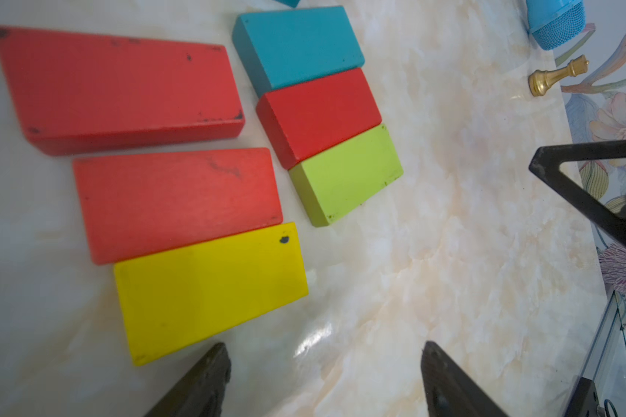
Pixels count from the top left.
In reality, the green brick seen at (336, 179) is 1.1 inches wide.
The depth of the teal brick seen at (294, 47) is 4.3 inches.
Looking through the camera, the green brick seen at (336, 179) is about 4.6 inches away.
